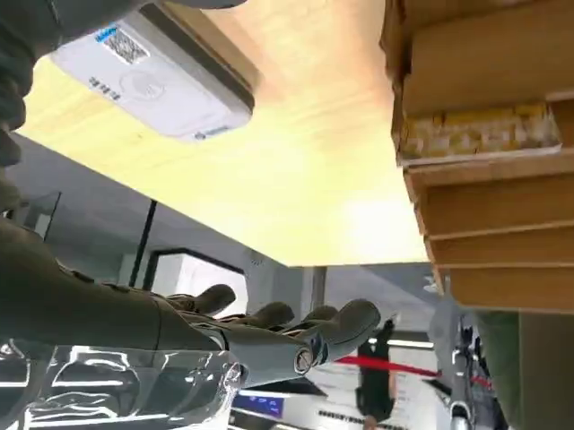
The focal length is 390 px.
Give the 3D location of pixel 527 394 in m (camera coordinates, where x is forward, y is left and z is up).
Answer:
(0.271, -0.170, -0.127)

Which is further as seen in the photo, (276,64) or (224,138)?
(224,138)

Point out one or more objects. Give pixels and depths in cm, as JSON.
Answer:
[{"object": "sensor", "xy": [161, 81], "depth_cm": 25.9}]

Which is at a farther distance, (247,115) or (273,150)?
(273,150)

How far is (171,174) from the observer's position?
446mm

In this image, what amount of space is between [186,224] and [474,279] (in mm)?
2941

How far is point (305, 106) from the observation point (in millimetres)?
305

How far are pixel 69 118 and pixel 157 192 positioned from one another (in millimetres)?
157

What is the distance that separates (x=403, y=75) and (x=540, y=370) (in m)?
0.232

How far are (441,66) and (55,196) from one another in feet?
10.337

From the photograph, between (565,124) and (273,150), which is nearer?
(565,124)

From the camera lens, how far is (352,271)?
3.691 metres

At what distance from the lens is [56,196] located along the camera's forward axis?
2777 mm

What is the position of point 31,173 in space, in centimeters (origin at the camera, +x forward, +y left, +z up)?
(249.1, 167.2, 27.3)

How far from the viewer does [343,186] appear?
424 mm

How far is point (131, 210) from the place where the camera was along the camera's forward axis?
9.490ft

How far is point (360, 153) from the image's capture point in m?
0.358

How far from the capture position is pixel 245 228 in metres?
0.597
